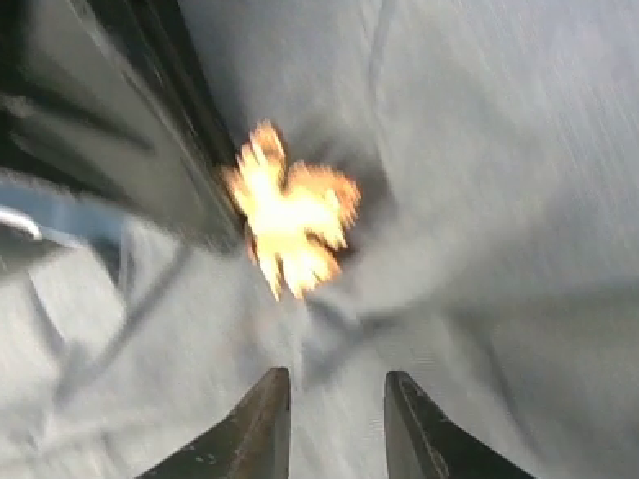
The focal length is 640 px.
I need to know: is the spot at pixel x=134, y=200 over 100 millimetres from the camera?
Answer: Yes.
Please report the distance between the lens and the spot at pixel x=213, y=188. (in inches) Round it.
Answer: The spot at pixel x=213, y=188 sits about 7 inches away.
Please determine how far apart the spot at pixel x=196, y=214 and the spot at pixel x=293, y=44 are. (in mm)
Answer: roughly 55 millimetres
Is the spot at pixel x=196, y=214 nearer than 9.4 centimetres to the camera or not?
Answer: No.
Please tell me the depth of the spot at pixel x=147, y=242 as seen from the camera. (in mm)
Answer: Depth: 217 millimetres.
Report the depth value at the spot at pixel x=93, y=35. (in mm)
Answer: About 154 millimetres from the camera.
